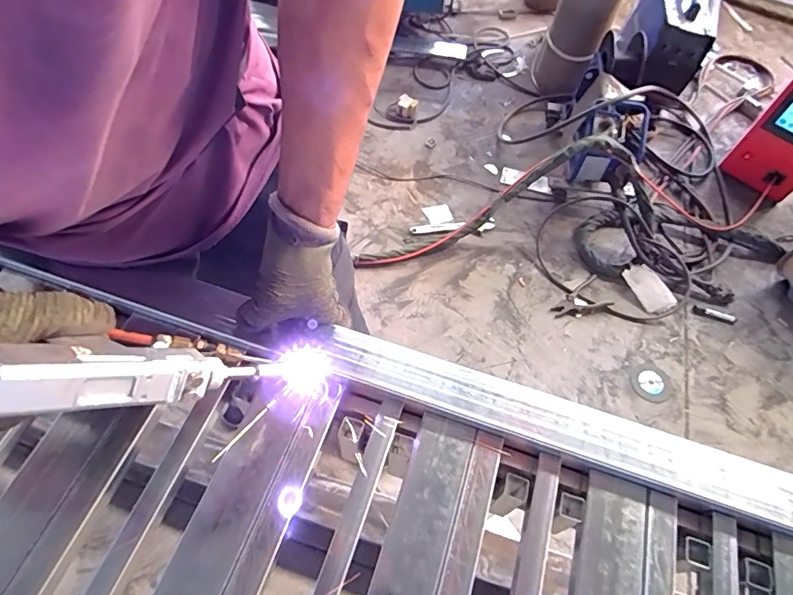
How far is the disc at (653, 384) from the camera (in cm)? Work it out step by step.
Edges: (631, 384), (671, 384)
Physical span ≈ 11.7 cm
Span in pixels = 671 - 631 = 40 px
Focal length ≈ 480 px
Depth = focal length * physical span / span in pixels = 480 * 11.7 / 40 = 140.4 cm
